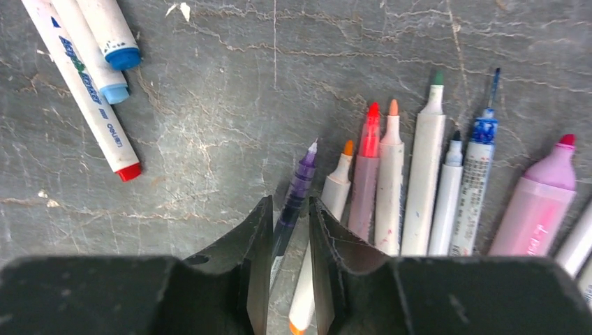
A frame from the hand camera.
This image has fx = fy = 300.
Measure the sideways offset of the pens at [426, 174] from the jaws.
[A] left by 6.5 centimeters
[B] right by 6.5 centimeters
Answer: [B]
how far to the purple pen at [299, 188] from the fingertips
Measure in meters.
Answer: 0.008 meters.
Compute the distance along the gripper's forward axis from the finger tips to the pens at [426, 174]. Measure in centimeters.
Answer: 0.8 centimeters.
